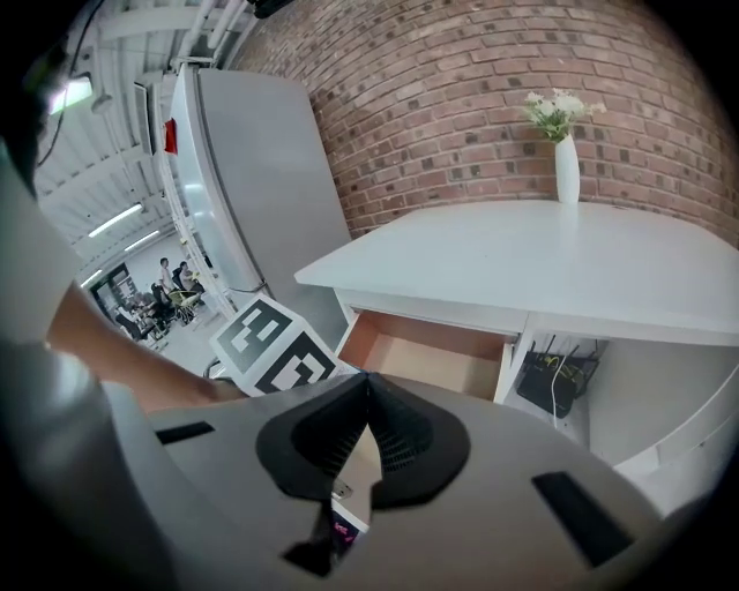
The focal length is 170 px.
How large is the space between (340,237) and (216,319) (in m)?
3.17

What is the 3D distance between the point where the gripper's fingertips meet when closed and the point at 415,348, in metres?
0.29

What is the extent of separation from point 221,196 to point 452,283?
626 mm

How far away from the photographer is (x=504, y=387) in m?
0.20

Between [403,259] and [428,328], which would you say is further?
[428,328]

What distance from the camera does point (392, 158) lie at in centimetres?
62.2

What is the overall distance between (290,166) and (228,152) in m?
0.24

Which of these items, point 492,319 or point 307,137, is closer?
point 492,319

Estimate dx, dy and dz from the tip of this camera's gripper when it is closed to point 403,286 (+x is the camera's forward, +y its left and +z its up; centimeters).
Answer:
(5.8, -3.9, 5.9)

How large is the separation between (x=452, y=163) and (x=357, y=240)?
48.6 centimetres

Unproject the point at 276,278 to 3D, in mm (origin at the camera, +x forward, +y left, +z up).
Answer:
(576, 325, 49)

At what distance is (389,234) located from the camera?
0.38m

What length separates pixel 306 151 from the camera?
23.93 inches

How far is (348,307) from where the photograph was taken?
359 mm

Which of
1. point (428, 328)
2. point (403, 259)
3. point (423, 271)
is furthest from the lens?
point (428, 328)

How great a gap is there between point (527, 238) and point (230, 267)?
31.35 inches

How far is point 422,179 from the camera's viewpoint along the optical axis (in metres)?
0.61

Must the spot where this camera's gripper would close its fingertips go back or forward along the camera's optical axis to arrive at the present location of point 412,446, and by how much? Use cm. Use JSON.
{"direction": "back", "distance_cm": 4.2}

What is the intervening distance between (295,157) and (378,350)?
76.5 centimetres

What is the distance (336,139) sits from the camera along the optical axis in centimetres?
68.1

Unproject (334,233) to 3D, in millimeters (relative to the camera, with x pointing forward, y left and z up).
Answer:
(791, 164, 275)

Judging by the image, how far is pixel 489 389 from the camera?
25.3 cm

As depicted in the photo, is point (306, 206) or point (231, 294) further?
point (231, 294)

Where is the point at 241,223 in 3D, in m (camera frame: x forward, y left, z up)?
(0.458, 0.396, 0.216)

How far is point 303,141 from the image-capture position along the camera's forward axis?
0.58 metres

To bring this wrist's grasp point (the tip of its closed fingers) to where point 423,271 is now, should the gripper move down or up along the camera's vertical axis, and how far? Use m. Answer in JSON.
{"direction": "up", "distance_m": 0.075}

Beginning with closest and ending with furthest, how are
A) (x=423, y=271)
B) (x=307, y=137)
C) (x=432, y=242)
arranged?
(x=423, y=271)
(x=432, y=242)
(x=307, y=137)
